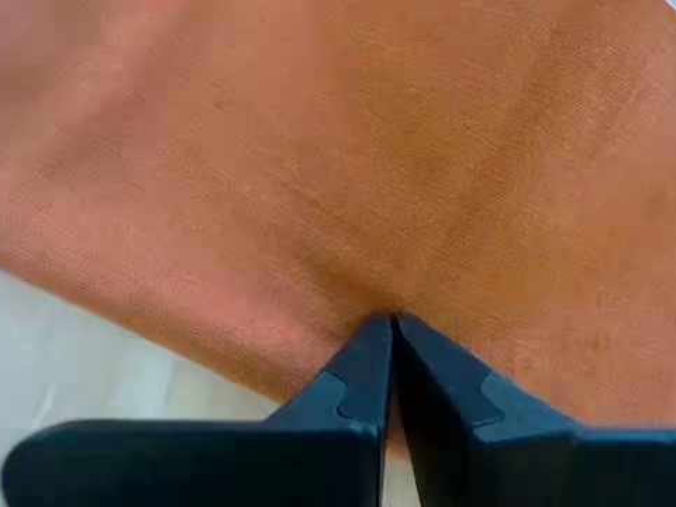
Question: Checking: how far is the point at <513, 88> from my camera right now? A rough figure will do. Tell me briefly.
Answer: Roughly 11 cm.

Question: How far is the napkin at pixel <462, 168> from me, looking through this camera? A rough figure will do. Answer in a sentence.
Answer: It's about 11 cm away.

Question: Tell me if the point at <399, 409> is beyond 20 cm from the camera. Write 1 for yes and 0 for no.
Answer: 0

